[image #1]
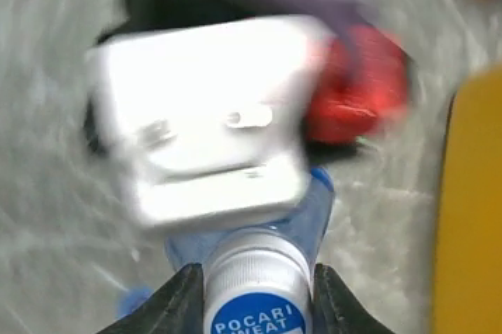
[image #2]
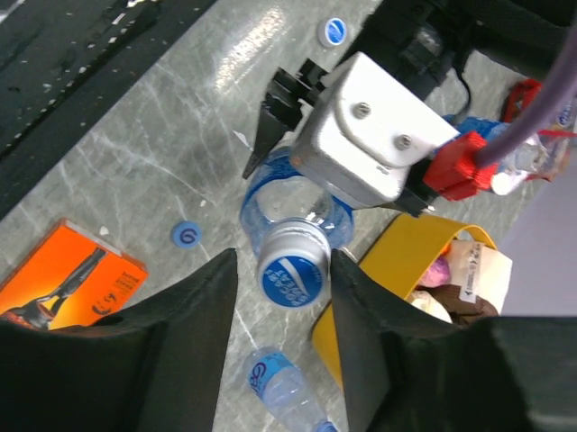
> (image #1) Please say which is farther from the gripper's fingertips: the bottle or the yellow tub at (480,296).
The yellow tub.
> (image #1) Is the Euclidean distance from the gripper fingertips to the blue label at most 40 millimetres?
Yes.
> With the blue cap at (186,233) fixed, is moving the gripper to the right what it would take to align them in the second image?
No.
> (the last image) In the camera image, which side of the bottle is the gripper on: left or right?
Right.
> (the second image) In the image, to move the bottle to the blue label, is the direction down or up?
Up.
